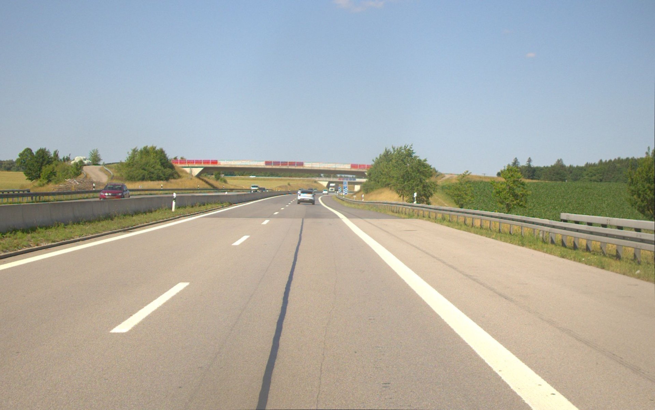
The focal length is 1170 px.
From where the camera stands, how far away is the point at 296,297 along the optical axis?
15616 mm

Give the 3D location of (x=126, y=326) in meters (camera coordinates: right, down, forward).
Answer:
(-2.10, 1.32, 12.36)

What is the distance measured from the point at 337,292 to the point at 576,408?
8.45m

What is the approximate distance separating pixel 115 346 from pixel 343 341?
85.7 inches

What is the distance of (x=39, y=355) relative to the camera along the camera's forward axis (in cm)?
1030

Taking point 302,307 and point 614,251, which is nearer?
point 302,307

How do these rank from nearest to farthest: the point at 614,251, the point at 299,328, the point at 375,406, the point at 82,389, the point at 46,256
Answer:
the point at 375,406 < the point at 82,389 < the point at 299,328 < the point at 46,256 < the point at 614,251

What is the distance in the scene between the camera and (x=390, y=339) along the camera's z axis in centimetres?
1164

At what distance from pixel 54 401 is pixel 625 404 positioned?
13.2 feet

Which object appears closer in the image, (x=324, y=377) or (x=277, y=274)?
(x=324, y=377)

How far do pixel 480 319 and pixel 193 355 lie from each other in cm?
426

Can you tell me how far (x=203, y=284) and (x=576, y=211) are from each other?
1431 centimetres

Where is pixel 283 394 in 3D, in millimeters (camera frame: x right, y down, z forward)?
(-305, 1402, 8543)

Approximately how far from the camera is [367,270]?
2060cm

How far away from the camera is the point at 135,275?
18940mm

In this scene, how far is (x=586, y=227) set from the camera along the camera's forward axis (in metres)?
27.0

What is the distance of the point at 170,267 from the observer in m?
21.0

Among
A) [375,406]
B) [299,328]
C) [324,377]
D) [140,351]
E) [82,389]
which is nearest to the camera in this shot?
[375,406]

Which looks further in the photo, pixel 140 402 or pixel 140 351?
pixel 140 351

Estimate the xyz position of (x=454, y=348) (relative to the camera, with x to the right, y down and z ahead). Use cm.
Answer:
(121, 137, 1091)

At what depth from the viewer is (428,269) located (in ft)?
69.1

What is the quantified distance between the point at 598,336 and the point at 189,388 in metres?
4.95

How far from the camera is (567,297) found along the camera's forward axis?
52.7 ft
